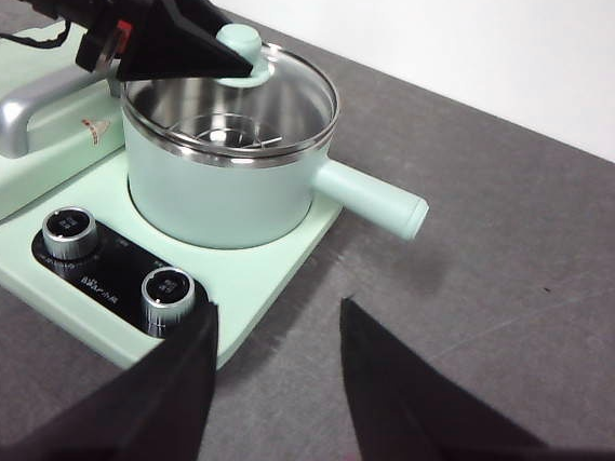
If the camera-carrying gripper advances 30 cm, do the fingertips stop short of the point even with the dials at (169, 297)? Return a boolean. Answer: false
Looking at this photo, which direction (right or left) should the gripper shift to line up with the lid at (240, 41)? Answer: left
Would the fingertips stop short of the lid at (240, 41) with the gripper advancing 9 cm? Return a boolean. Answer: true
